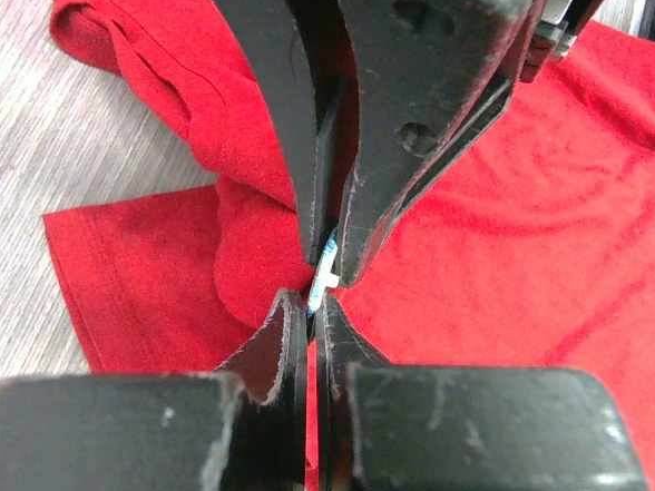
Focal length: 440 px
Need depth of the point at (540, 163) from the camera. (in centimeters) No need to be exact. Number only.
35
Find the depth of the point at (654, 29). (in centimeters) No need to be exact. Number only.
41
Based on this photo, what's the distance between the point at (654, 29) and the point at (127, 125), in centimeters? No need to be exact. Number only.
47
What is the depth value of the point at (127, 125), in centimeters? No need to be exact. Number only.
26
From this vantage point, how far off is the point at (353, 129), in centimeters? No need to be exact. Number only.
12
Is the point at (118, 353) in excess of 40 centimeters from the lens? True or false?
False.
